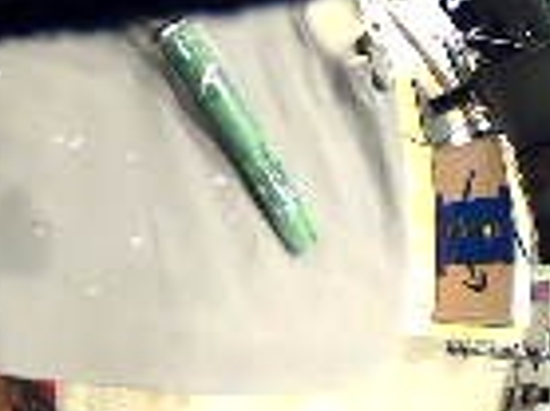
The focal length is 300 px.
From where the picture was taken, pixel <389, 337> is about 399 millimeters away.
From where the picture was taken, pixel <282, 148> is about 314 millimeters away.
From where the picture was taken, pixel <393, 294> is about 418 millimeters away.
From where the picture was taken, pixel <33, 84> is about 160 millimeters away.
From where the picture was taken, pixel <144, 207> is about 202 millimeters away.
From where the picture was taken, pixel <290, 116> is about 334 millimeters away.
